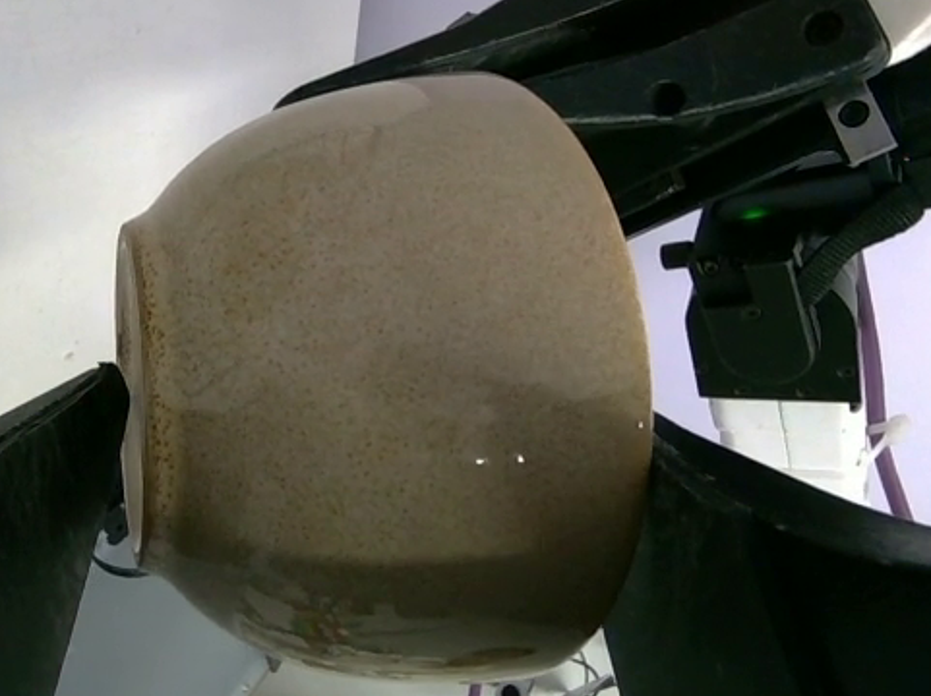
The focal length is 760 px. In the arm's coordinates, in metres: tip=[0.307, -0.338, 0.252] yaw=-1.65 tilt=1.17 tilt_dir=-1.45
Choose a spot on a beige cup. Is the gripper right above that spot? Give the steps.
Beige cup: at (382, 341)
Spot straight below the gripper: left of the image
Offset right in the image ~ -0.025 m (measured in the arm's xy plane; from this camera angle, the point appears right of the landing spot)
Offset up in the image ~ 0.040 m
Image right, in the arm's axes = (cos(yaw), sin(yaw)) = (cos(-1.65), sin(-1.65)) = (-0.079, -0.997)
Image up, in the arm's axes = (-sin(yaw), cos(yaw)) = (0.997, -0.079)
Move = offset right * image right + offset up * image up = -0.025 * (-0.079, -0.997) + 0.040 * (0.997, -0.079) = (0.042, 0.022) m
Target = tip + move = (0.307, -0.338) + (0.042, 0.022) = (0.349, -0.316) m
Length of the move = sqrt(0.042**2 + 0.022**2) = 0.047 m
Lined up (within 0.02 m)? 0.047 >= 0.02, so no
